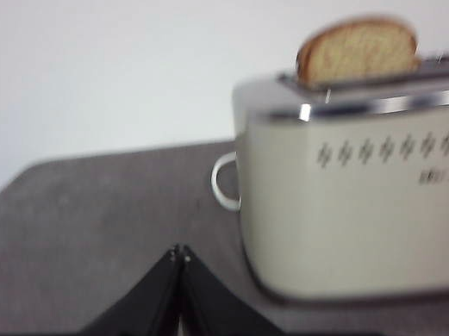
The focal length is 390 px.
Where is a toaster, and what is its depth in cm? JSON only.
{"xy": [346, 206], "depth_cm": 28.7}
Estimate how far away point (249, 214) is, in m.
0.359
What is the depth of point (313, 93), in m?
0.292
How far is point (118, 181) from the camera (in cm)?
67.0
